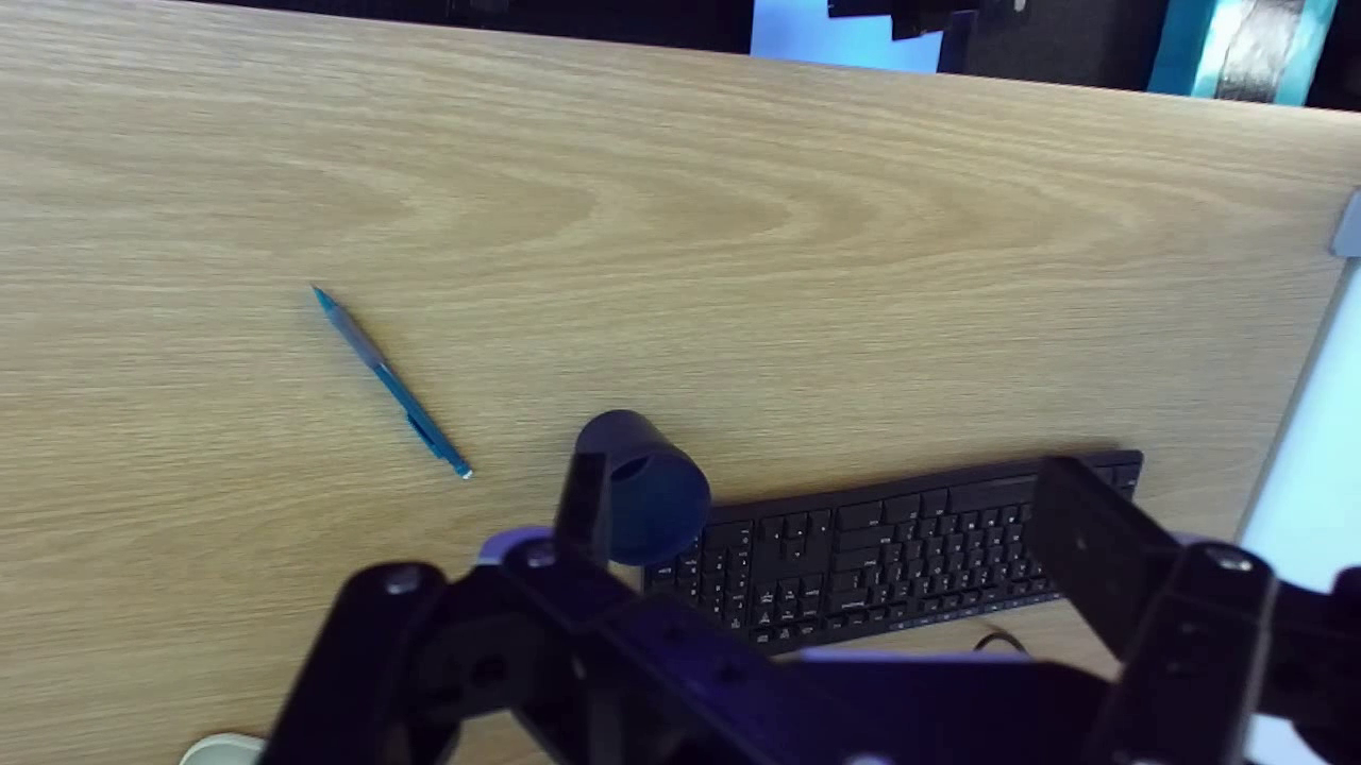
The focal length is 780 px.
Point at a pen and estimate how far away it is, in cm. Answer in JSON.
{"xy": [337, 315], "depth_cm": 42.4}
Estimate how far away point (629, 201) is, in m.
0.454
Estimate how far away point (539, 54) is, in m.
0.410
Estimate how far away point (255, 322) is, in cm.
42.2
